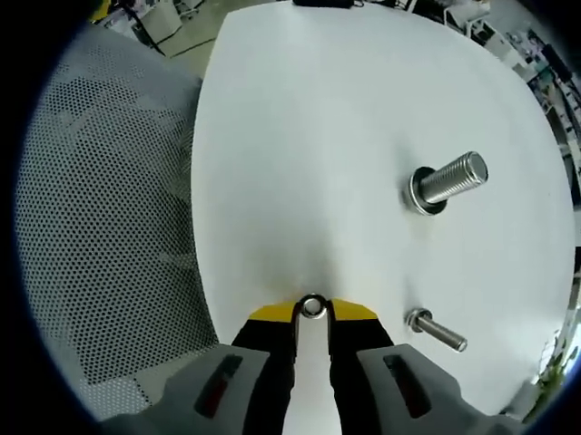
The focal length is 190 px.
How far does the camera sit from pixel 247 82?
0.507 ft

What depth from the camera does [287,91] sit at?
15.1cm

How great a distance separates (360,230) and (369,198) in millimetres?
25

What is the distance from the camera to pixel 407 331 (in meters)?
0.123

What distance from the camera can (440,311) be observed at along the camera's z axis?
0.124 meters

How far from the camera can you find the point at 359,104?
149mm

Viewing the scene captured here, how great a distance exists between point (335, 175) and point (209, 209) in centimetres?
10.0

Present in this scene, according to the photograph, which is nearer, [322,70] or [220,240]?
[220,240]

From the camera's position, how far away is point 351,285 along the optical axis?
129 millimetres

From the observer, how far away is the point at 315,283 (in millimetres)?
129

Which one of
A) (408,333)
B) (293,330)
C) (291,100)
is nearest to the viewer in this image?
(293,330)

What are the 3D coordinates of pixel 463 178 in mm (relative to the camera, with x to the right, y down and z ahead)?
(87, -21, 76)

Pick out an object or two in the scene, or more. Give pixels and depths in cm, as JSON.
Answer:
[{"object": "small silver metal washer", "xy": [312, 307], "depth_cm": 12.4}, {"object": "thick silver threaded stud", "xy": [449, 179], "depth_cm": 8.7}, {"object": "white table", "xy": [345, 118], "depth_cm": 14.6}]

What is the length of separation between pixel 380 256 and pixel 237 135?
0.492 ft

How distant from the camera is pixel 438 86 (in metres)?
0.157

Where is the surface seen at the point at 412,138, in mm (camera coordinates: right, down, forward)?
(99, -73, 145)

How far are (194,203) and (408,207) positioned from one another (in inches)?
6.69

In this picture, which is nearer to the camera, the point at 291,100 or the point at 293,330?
the point at 293,330
